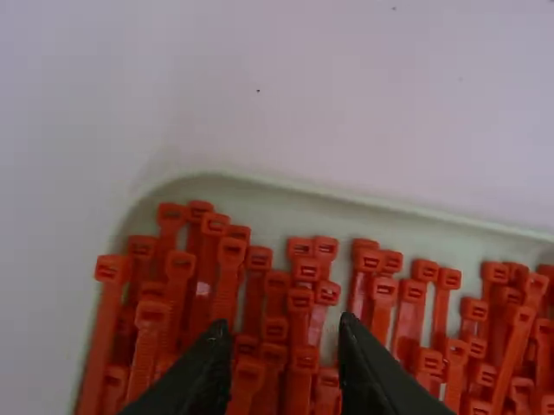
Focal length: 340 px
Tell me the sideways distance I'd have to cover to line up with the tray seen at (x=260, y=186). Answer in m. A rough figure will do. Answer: Left: 0.01m
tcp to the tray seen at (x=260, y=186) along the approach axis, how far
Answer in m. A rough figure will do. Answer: Around 0.05m
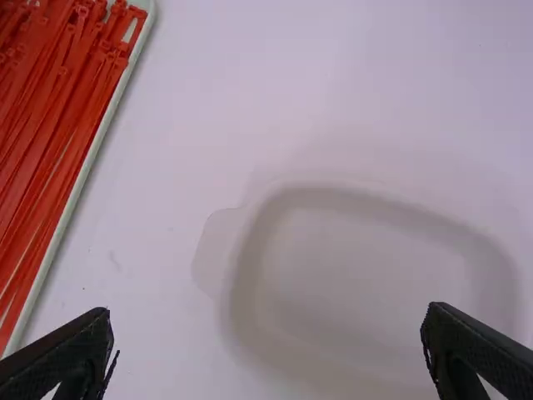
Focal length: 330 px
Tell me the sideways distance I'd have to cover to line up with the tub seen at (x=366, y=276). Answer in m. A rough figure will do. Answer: Right: 0.07m
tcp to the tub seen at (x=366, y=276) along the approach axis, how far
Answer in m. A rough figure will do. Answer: Around 0.13m
